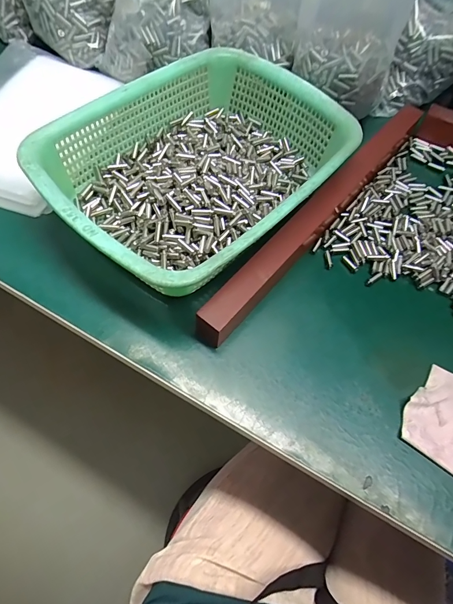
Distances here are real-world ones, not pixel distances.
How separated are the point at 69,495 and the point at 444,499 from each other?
0.986 m

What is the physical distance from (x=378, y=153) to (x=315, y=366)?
0.271m

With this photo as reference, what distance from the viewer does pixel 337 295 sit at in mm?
363

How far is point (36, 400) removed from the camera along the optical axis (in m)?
1.018

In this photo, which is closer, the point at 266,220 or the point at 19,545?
the point at 266,220

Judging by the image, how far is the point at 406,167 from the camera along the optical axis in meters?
0.445

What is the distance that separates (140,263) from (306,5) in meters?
0.353

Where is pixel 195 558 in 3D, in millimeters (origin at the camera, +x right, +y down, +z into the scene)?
(-34, 277, 388)

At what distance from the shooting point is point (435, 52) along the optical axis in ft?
1.435

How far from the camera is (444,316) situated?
352mm

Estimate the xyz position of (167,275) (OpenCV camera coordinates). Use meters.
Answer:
(-0.044, -0.020, 0.267)

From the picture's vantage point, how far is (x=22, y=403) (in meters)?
1.007

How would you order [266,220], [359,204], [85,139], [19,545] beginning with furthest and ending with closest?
[19,545], [359,204], [85,139], [266,220]

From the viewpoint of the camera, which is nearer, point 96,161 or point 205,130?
point 96,161

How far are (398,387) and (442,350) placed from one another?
0.193 feet

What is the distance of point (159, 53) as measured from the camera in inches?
17.08

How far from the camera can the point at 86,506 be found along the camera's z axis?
96.9 cm

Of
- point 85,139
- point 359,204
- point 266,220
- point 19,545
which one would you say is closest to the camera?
point 266,220

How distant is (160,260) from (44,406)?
88.6 centimetres

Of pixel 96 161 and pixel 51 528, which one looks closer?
pixel 96 161

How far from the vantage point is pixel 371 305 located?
1.165ft

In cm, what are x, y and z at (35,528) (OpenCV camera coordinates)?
(-49.1, 58.3, 92.6)

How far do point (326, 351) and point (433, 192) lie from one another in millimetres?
246
